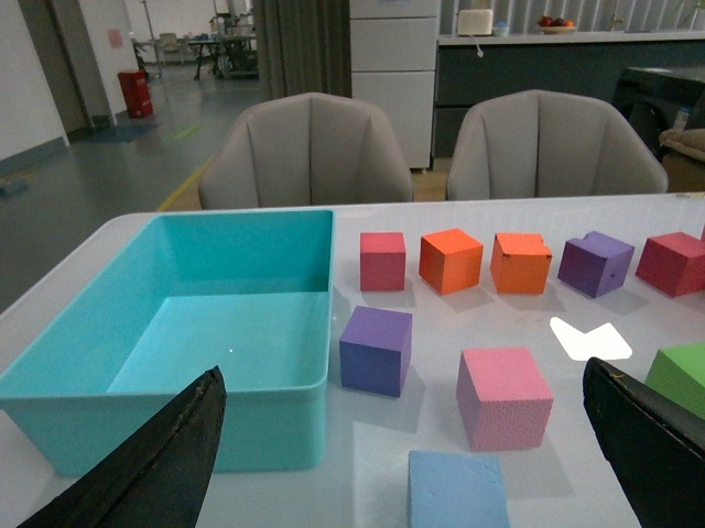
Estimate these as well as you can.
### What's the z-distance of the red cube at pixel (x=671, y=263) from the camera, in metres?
It's about 0.549 m away.

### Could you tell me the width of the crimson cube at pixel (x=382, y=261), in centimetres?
Something like 5.6 cm.

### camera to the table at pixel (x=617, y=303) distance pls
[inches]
That's 21.7 in.

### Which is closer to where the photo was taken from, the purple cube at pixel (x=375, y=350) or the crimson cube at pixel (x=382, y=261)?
The purple cube sits closer.

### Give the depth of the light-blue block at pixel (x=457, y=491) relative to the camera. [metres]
Looks like 0.275 m.

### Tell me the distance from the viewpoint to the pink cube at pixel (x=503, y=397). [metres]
Approximately 0.340 m.

